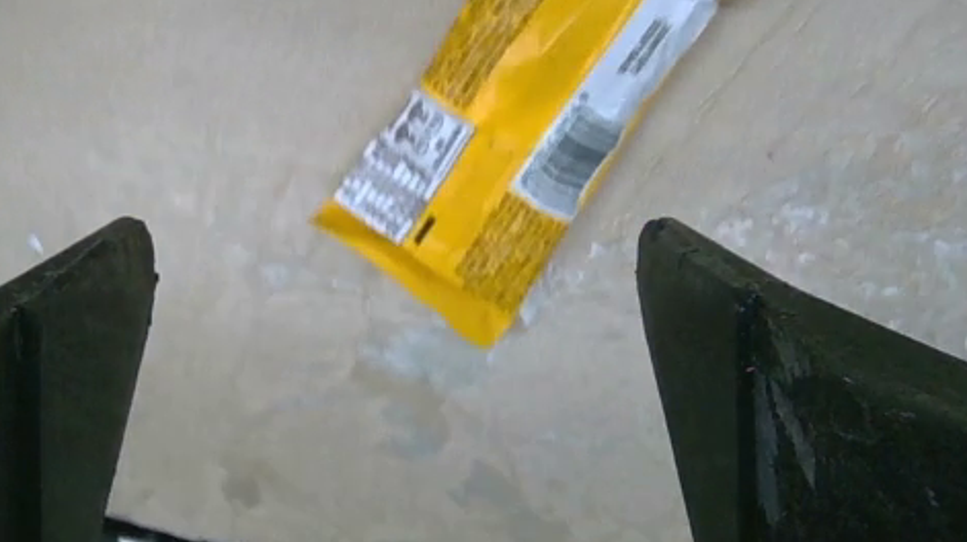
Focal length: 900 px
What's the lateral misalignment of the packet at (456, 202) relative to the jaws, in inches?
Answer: Right 0.6 inches.
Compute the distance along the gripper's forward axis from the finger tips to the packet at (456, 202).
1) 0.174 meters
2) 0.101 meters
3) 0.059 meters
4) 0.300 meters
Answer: 3)
